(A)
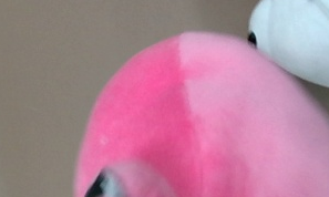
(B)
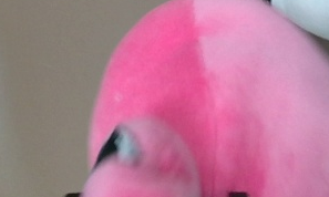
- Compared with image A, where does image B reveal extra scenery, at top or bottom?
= bottom
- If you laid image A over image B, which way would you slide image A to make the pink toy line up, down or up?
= up
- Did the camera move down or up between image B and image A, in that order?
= up
